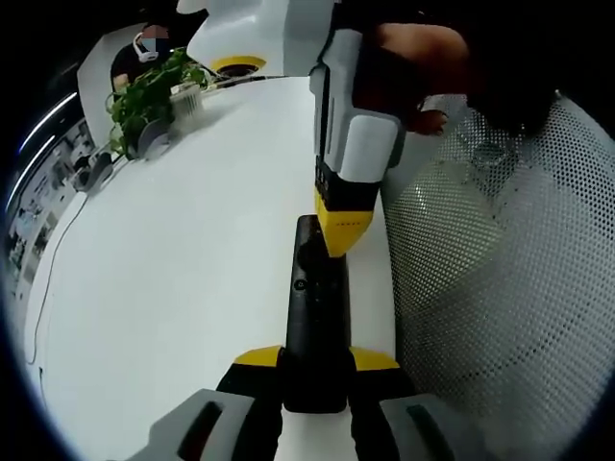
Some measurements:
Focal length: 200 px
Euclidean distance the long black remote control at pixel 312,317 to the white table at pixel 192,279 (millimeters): 112
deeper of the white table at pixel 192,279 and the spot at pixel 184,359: white table at pixel 192,279
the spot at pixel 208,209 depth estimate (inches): 8.0
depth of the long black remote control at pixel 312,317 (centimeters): 12.3
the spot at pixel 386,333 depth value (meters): 0.129
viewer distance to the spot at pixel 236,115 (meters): 0.424
